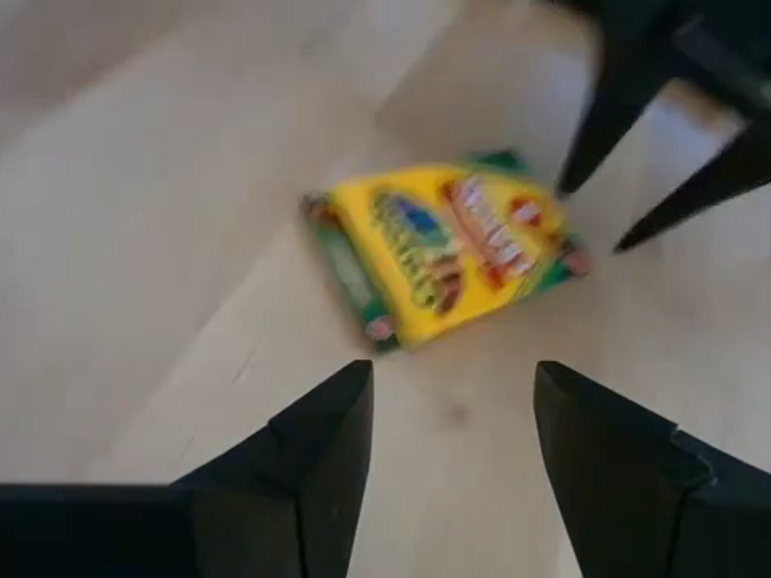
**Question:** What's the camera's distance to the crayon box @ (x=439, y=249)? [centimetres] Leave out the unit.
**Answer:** 20.1

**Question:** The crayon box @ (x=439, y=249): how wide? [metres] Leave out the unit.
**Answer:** 0.068

